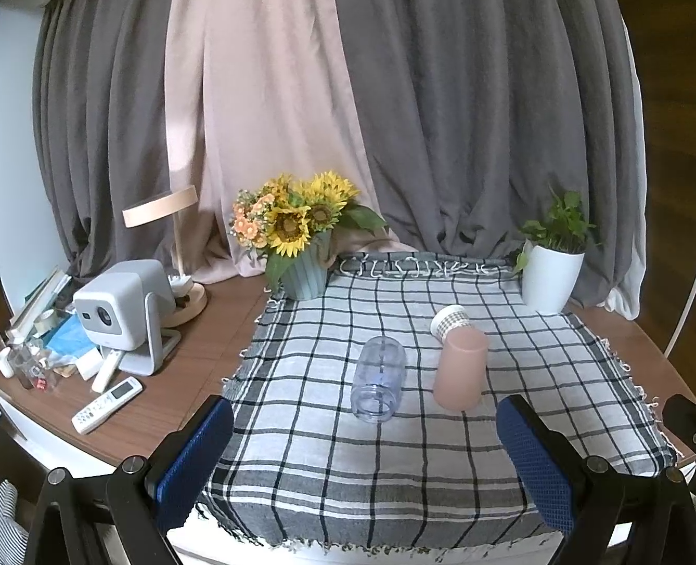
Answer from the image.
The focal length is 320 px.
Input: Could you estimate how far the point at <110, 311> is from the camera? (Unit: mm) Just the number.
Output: 426
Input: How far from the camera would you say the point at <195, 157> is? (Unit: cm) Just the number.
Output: 72.5
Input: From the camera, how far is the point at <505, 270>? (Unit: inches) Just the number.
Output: 30.1
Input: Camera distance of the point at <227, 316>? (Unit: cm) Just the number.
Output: 68.7
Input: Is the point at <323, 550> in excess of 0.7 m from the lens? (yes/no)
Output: no
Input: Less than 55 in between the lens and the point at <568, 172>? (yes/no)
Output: yes
